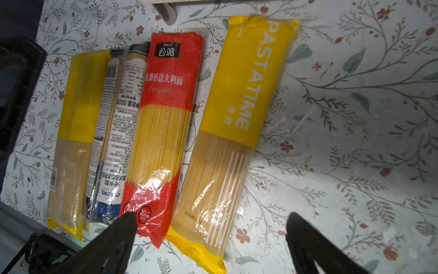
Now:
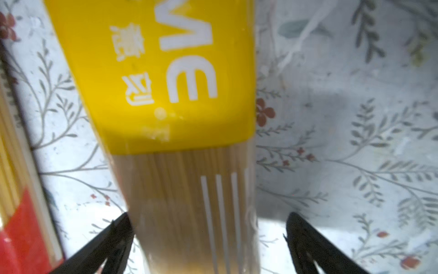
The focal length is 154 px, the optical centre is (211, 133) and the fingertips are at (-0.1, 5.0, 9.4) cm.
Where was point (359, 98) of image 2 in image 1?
[329, 144]
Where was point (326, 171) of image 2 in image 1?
[320, 178]
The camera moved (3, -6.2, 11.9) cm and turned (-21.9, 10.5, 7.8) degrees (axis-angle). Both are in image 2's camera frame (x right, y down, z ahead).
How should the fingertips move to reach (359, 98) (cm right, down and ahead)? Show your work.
Match in image 1: (329, 144)
Lens distortion: small
Corrected for the turn = (329, 144) rotated by (21.9, -10.5, -7.8) degrees = (291, 72)
Disparity in x = 291 - 359 = -68 px
Pixels from centre = 291 - 211 = 80 px
Depth = (focal length * move right - pixels from centre * move ahead) / disparity = (154 * 3 - 80 * 11.9) / (-68) = (462 - 952) / (-68) = -490 / (-68) = 7.2 cm
Right of the camera = (x - centre x) * depth / focal length = (359 - 211) * 7.2 / 154 = 6.9 cm
Down from the camera = (y - centre y) * depth / focal length = (98 - 133) * 7.2 / 154 = -1.6 cm
Offset = (right, down, depth) - fingertips = (6.9, -1.6, 7.2) - (-0.1, 5.0, 9.4) = (7.0, -6.6, -2.2) cm
Is that point where the fingertips would close? no
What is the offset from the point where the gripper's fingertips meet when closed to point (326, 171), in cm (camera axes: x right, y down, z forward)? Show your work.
Match in image 1: (320, 178)
Lens distortion: small
Corrected for the turn = (320, 178) rotated by (21.9, -10.5, -7.8) degrees = (281, 105)
Disparity in y = 105 - 171 = -66 px
Pixels from centre = 105 - 133 = -28 px
Depth = (focal length * move down - pixels from centre * move ahead) / disparity = (154 * (-6.2) - (-28) * 11.9) / (-66) = (-954.8 - (-333.2)) / (-66) = -621.6 / (-66) = 9.4 cm
Right of the camera = (x - centre x) * depth / focal length = (326 - 211) * 9.4 / 154 = 7.0 cm
Down from the camera = (y - centre y) * depth / focal length = (171 - 133) * 9.4 / 154 = 2.3 cm
Offset = (right, down, depth) - fingertips = (7.0, 2.3, 9.4) - (-0.1, 5.0, 9.4) = (7.1, -2.7, 0.0) cm
Is that point where the fingertips would close? no
